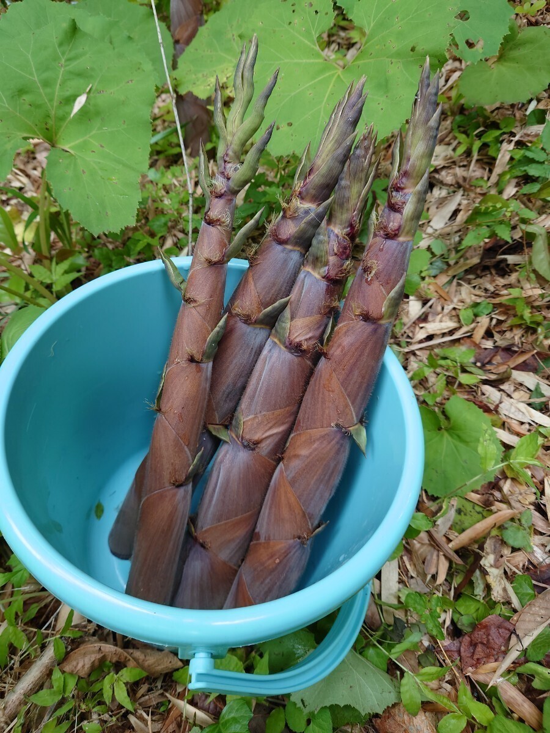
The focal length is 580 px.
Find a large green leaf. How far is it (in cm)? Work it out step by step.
Location: (351, 688)
Endpoints: (290, 695), (395, 683)
Size in the image = √((395 - 290)² + (695 - 683)²) = 106 px
Physical size ≈ 8.3 cm
Depth = focal length × physical size / size in the image = 580 × 8.3 / 106 = 45.4 cm
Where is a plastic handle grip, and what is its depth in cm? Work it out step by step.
Location: (294, 673)
Endpoints: (189, 689), (359, 630)
Size in the image = √((359 - 189)² + (689 - 630)²) = 180 px
Physical size ≈ 12.5 cm
Depth = focal length × physical size / size in the image = 580 × 12.5 / 180 = 40.3 cm
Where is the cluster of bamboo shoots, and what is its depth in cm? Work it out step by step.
Location: (272, 358)
Endpoints: (188, 605), (360, 81)
Size in the image = √((360 - 188)² + (605 - 81)²) = 552 px
Physical size ≈ 40.7 cm
Depth = focal length × physical size / size in the image = 580 × 40.7 / 552 = 42.8 cm
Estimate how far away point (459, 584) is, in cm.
53.8
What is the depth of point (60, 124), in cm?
54.6
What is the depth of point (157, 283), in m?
0.495
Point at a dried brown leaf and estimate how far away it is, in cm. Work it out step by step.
Location: (121, 656)
Endpoints: (66, 658), (182, 664)
Size in the image = √((182 - 66)² + (664 - 658)²) = 116 px
Physical size ≈ 9.7 cm
Depth = focal length × physical size / size in the image = 580 × 9.7 / 116 = 48.5 cm
